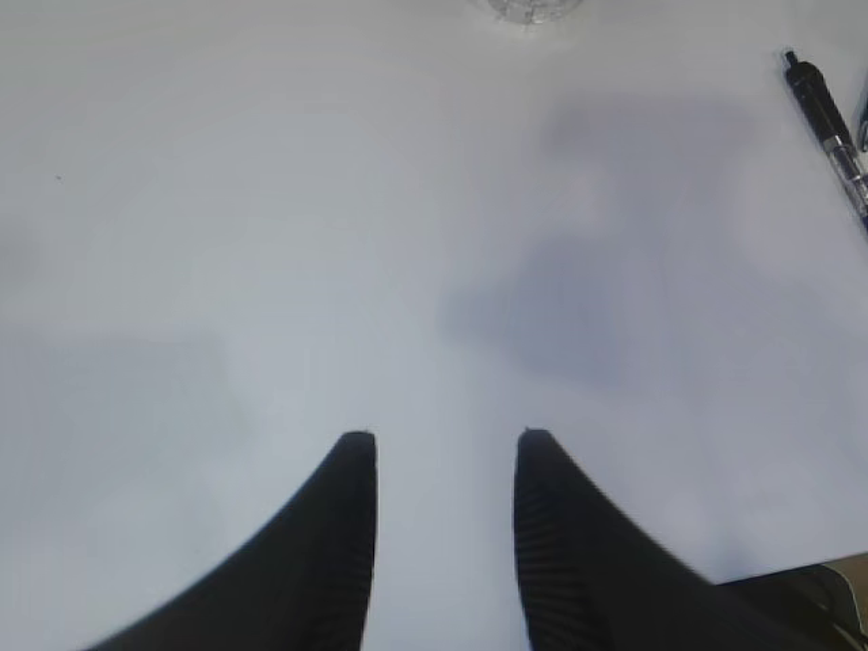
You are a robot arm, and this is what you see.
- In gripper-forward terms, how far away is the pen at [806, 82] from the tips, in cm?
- 26.3 centimeters
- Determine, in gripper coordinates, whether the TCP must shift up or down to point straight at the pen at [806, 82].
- Up
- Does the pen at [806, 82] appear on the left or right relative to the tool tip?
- Right
